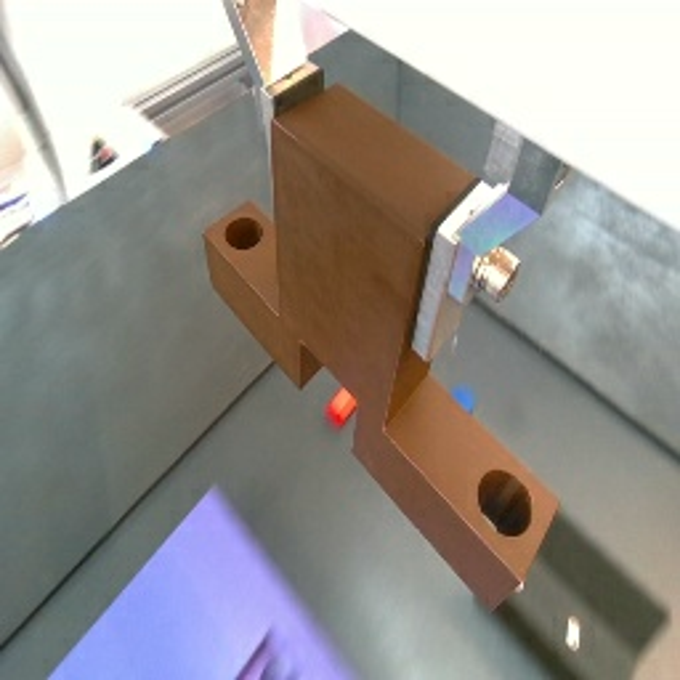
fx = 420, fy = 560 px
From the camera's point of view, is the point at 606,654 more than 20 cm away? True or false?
True.
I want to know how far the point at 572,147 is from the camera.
6.7 cm.
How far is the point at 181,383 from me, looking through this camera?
42.4 cm.
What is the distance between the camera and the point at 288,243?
16.0 cm.
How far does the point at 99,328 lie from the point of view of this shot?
38.2 cm.
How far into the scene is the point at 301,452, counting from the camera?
43.6 cm.
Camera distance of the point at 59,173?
45.3 cm.
